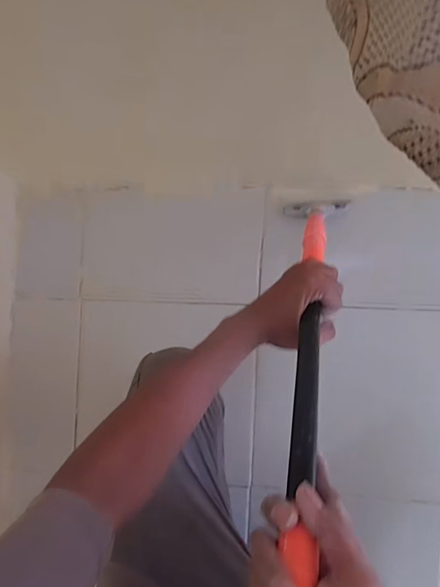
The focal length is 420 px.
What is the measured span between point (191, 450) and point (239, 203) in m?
0.432

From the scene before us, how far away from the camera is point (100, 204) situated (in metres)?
0.735

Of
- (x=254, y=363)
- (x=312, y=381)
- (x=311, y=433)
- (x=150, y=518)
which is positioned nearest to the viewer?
(x=311, y=433)

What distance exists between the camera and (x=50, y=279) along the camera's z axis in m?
0.722

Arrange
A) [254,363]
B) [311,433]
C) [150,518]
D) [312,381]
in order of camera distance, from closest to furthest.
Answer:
[311,433]
[312,381]
[150,518]
[254,363]

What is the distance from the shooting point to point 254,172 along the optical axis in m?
0.743

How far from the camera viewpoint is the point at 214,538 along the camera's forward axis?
430 mm

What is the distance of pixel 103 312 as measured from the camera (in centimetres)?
73.8

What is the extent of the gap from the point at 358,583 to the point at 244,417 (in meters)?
0.464

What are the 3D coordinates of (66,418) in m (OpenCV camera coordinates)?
(-0.274, 0.223, 0.695)

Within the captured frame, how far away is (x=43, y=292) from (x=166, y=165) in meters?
0.305

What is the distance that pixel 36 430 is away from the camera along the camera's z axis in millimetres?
675

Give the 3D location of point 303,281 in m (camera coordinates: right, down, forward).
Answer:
(0.087, -0.009, 0.476)

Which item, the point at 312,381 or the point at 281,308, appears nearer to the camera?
the point at 312,381

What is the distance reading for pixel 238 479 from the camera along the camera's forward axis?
668 mm

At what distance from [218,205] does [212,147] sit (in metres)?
0.093

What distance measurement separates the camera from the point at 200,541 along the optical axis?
0.427m

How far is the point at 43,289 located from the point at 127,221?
7.49 inches

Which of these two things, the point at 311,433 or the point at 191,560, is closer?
the point at 311,433

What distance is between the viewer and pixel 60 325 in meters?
0.718

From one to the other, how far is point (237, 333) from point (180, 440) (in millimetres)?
128

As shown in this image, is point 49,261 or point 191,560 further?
point 49,261

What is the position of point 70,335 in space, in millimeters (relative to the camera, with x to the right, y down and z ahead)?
(-270, 78, 721)
